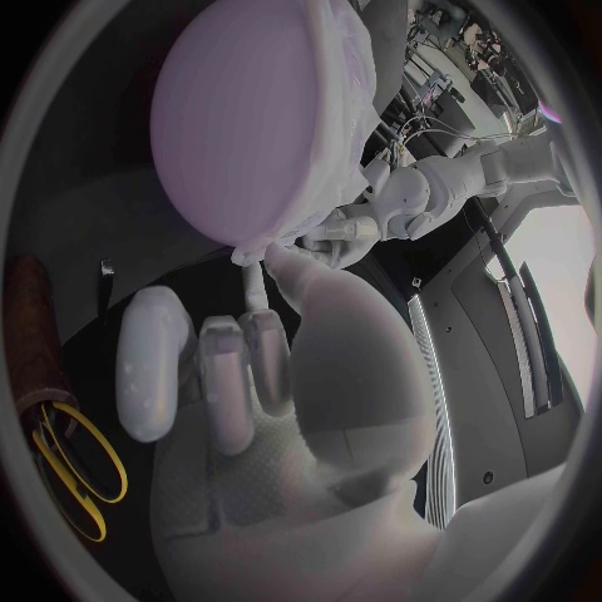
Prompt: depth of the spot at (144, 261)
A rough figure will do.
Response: 17 cm

